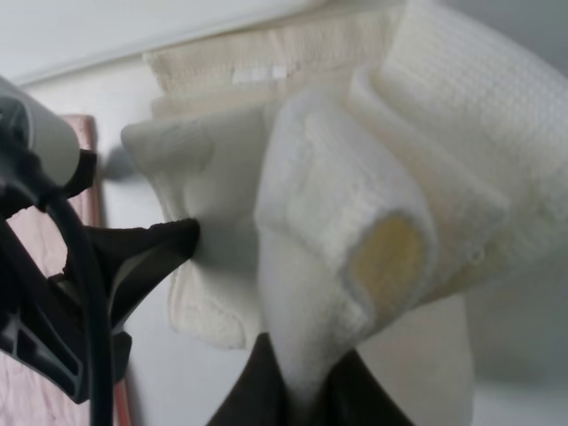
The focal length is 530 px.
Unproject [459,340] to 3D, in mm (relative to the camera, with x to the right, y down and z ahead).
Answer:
(65, 45, 198)

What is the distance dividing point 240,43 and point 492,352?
167 millimetres

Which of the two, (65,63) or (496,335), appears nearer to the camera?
(496,335)

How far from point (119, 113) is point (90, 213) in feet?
0.205

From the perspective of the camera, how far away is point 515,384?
97 mm

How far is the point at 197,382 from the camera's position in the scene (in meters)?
0.290

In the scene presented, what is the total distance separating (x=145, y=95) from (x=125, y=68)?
17 millimetres

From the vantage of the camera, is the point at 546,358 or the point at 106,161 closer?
the point at 546,358

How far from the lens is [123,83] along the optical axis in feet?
0.880

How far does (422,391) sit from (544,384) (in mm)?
118

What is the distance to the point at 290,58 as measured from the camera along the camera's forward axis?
21.7 centimetres

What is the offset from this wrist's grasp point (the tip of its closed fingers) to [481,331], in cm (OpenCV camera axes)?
(6.6, 1.0, 7.4)

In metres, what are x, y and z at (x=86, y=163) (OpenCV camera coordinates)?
(-0.104, -0.028, 0.285)

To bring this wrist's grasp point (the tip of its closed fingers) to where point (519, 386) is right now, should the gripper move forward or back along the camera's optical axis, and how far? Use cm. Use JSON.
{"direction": "back", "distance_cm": 2.4}

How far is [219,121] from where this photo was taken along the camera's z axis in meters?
0.237

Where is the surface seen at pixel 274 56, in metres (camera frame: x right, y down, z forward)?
(-0.003, -0.066, 0.220)

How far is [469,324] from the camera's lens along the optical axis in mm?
196

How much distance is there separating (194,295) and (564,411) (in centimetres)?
20.7

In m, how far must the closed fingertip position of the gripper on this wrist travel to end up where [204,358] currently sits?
0.174

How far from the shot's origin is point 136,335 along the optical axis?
0.312 meters

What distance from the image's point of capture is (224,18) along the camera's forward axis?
22.5 cm

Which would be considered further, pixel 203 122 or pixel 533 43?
pixel 203 122

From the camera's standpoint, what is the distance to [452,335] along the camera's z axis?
198mm

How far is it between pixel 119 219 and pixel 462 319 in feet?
0.616

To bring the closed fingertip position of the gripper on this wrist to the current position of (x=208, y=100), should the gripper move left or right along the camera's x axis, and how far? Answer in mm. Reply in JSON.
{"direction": "left", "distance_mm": 38}
